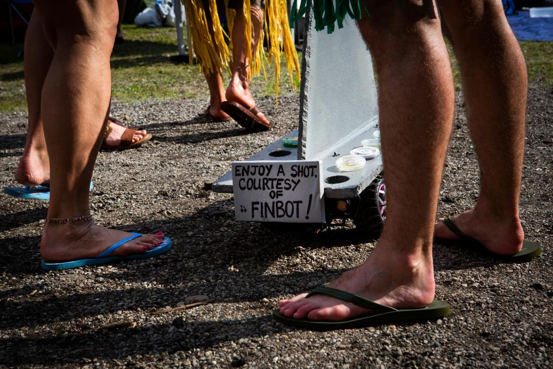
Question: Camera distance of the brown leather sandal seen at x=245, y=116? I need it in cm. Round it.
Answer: 269 centimeters

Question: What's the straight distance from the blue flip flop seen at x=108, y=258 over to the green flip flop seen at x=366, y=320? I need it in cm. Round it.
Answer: 55 centimeters

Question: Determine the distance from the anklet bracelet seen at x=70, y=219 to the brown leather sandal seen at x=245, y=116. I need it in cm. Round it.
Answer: 107 centimeters

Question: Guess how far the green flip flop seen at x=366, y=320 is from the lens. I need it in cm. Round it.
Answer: 144 centimeters

